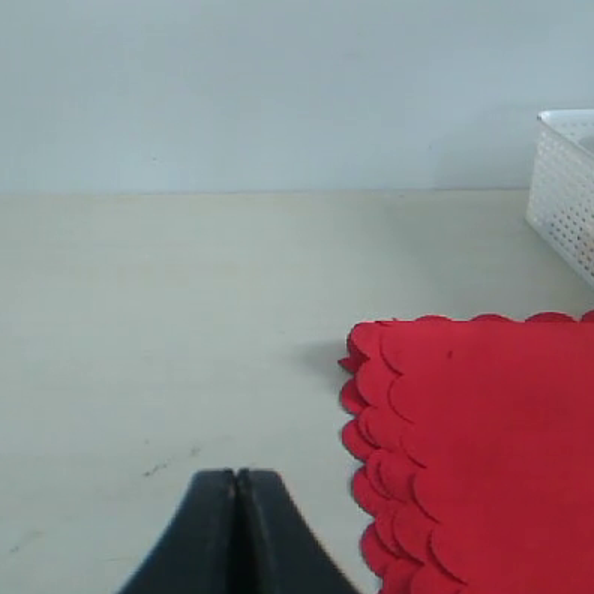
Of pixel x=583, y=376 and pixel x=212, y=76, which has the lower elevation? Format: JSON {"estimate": "pixel x=583, y=376"}
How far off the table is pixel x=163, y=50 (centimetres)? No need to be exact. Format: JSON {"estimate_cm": 13}
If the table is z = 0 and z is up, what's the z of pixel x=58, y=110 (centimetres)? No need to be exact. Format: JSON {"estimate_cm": 8}
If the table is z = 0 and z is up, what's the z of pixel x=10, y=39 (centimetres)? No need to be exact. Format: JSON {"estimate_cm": 14}
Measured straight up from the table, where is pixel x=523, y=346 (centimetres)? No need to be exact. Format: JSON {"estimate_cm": 2}
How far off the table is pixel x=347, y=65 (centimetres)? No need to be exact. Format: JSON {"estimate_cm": 11}
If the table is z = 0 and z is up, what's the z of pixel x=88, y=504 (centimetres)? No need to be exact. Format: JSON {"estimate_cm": 0}
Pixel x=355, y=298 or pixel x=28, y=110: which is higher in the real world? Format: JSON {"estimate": "pixel x=28, y=110"}
